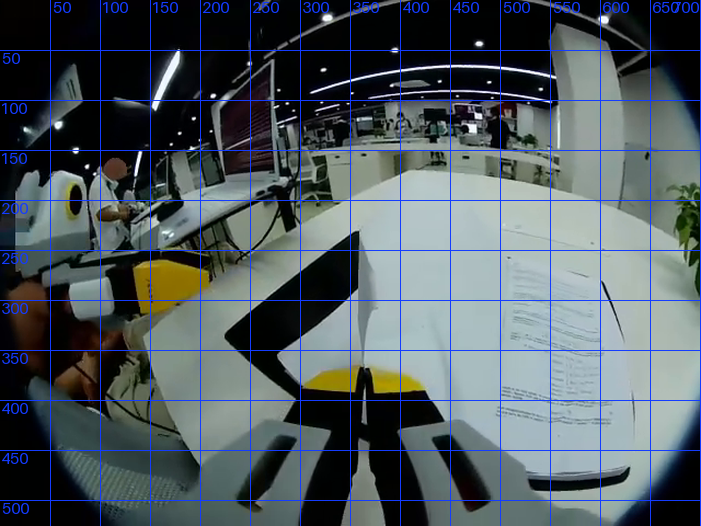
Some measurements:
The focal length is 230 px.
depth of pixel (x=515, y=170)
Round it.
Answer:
around 356 centimeters
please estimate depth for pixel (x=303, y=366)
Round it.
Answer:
around 21 centimeters
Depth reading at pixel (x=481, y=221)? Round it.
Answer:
around 44 centimeters
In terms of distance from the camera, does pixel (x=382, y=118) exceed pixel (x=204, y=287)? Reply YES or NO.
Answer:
YES
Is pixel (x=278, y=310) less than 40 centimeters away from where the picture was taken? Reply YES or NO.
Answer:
YES
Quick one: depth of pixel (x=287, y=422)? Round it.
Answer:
around 6 centimeters
